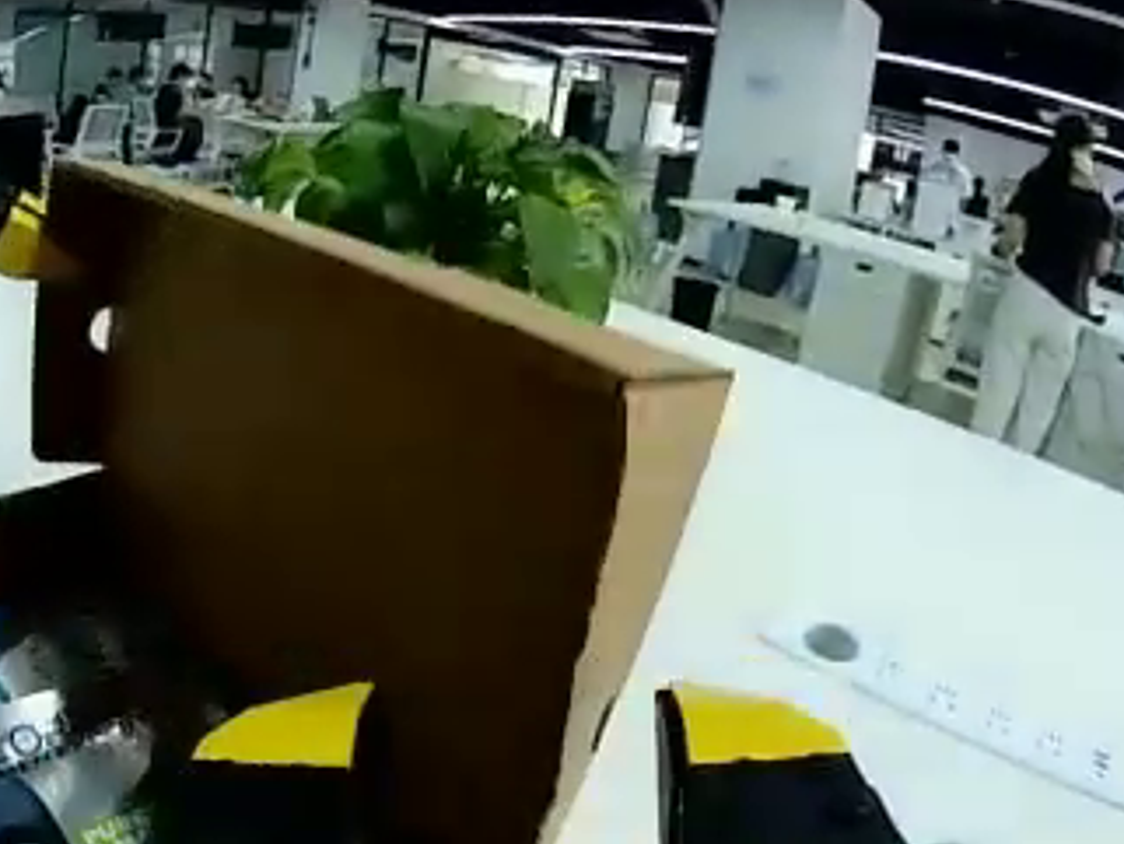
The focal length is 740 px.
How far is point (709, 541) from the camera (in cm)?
53.2
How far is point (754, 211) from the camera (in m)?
3.551
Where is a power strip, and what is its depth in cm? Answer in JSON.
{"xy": [814, 642], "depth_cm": 42.0}
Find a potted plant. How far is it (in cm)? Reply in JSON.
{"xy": [481, 190], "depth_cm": 59.9}
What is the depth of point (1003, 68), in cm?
465.7
